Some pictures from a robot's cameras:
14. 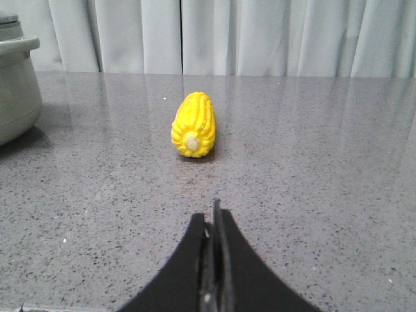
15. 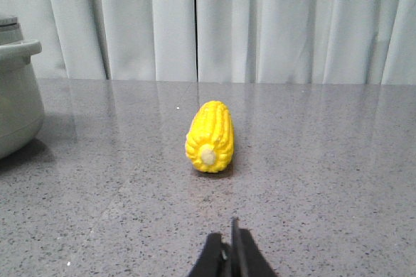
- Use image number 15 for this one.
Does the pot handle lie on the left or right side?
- left
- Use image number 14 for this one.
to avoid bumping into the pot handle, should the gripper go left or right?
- right
